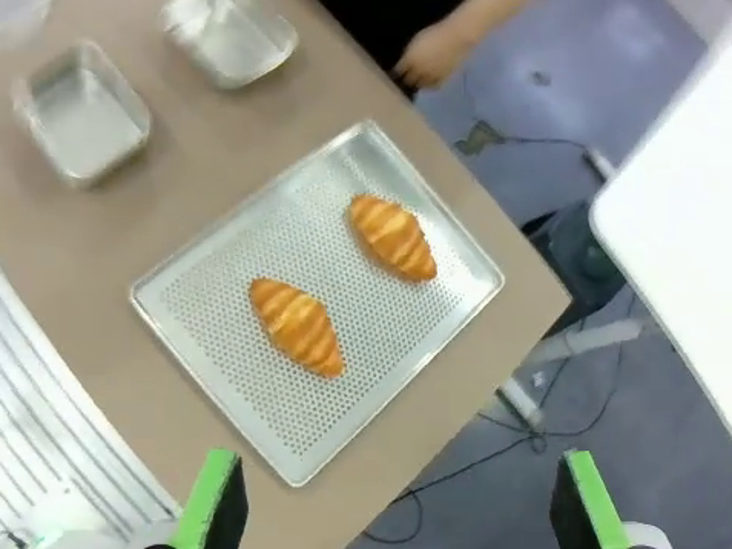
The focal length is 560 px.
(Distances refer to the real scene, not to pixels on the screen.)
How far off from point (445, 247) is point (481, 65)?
159.3cm

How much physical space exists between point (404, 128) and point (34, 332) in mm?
613

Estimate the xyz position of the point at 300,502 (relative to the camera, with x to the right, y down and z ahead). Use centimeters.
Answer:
(-8.1, 26.9, 61.6)

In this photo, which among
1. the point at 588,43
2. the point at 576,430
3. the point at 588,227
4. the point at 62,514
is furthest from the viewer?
the point at 588,43

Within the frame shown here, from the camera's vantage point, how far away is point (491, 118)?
6.645 feet

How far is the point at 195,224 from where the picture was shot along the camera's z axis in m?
0.667

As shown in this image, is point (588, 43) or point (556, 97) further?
point (588, 43)

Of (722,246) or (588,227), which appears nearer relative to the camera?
(722,246)

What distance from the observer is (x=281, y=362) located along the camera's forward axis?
653 mm

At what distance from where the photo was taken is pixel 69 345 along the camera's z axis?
0.582 meters

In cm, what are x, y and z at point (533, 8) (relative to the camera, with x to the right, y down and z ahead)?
(75.8, -125.1, 229.8)

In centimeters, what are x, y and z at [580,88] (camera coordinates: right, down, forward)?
(94.1, -84.1, 224.3)

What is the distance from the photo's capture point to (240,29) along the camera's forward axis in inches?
29.88

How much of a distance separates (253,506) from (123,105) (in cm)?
52.7

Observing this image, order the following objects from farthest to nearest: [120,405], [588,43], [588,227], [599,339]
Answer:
1. [588,43]
2. [588,227]
3. [599,339]
4. [120,405]

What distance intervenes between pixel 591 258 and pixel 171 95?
1.130 m

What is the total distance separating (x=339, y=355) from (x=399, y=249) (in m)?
0.154

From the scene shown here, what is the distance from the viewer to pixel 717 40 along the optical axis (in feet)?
9.351

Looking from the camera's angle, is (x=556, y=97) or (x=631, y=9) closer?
(x=556, y=97)

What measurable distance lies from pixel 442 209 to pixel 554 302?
22.2 centimetres

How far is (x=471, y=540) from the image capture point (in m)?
1.554

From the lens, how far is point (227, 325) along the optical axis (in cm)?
64.6

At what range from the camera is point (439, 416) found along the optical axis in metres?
0.697
